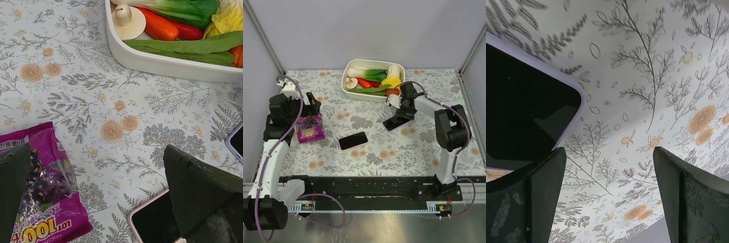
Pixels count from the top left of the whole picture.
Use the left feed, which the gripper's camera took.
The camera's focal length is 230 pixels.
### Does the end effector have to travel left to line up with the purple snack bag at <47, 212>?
yes

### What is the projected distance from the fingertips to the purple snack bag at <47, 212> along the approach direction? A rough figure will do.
12 millimeters

